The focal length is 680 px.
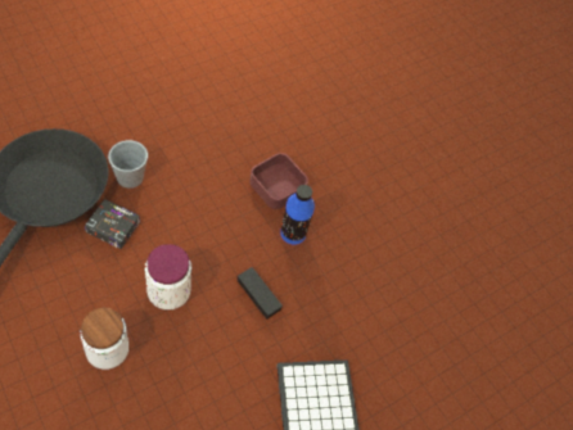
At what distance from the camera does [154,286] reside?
121.8cm

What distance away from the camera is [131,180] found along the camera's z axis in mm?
1388

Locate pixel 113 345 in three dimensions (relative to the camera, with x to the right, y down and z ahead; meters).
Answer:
(-0.290, 0.219, 1.152)

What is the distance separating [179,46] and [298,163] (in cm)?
44.3

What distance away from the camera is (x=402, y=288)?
138.2 cm

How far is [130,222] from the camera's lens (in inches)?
53.07

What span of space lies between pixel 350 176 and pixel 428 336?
1.256 ft

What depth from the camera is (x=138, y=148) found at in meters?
1.397

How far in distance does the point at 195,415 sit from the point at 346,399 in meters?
0.263

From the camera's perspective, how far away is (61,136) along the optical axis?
56.21 inches

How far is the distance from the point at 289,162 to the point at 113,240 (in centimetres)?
40.9

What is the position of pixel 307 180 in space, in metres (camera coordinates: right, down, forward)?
(0.044, -0.074, 1.443)

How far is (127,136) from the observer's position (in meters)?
1.489

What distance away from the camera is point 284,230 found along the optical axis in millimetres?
1378
